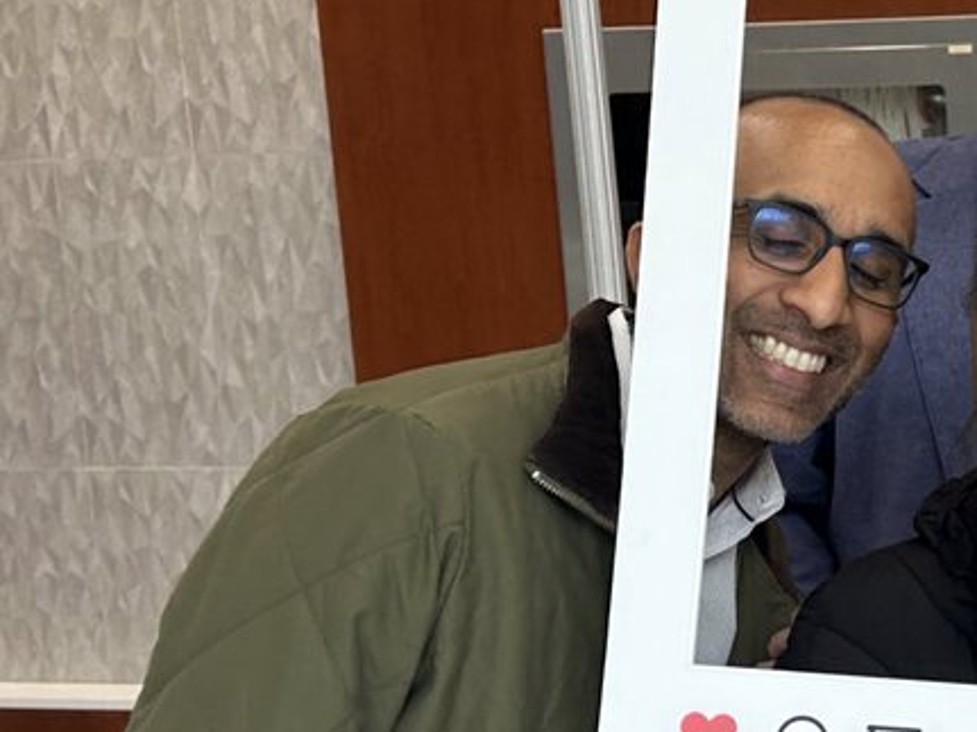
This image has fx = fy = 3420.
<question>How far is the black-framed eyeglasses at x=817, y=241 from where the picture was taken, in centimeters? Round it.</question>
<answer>211cm</answer>
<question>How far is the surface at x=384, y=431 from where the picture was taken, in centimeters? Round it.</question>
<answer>218cm</answer>
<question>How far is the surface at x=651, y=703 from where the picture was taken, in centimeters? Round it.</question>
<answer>205cm</answer>
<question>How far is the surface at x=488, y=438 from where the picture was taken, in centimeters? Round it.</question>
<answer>220cm</answer>
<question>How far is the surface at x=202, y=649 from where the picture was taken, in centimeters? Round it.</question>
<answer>216cm</answer>
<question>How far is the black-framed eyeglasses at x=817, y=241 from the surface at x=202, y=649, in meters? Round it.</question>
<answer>0.47m</answer>
